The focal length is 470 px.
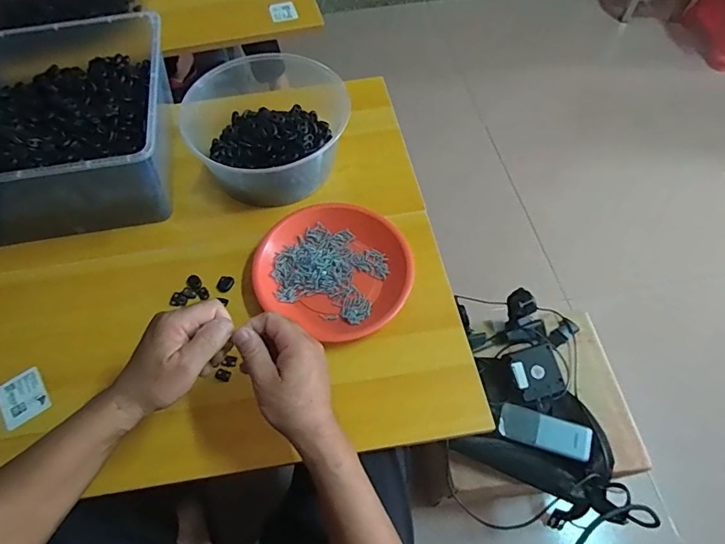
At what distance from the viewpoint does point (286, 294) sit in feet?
1.916

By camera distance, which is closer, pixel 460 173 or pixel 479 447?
pixel 479 447

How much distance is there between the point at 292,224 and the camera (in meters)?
0.624

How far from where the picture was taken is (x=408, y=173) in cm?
72.2

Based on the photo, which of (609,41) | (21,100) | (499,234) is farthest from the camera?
(609,41)

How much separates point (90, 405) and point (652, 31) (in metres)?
2.203

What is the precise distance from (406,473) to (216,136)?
0.550 m

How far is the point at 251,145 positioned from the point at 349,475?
1.596 feet

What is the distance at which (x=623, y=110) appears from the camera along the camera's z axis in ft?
5.641

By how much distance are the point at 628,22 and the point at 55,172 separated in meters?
2.102

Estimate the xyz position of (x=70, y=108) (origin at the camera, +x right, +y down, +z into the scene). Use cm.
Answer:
(-42.4, -23.8, 66.0)

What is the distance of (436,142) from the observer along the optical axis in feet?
5.358

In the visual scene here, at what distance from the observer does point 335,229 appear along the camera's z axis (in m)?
0.647

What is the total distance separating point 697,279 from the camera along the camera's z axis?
1.160m

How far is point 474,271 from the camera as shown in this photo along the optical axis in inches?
60.23

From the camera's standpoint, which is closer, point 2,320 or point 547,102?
point 2,320

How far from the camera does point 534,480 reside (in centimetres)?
72.5

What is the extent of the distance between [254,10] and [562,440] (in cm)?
116.5

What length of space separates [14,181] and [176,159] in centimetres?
23.6

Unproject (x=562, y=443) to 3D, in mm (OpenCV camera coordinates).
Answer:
(298, 258, 729)

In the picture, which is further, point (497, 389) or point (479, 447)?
point (497, 389)

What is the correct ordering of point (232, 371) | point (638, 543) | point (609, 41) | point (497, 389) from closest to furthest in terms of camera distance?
point (232, 371) < point (497, 389) < point (638, 543) < point (609, 41)

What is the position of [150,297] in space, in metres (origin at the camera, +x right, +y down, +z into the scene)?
(-0.263, 0.032, 0.569)
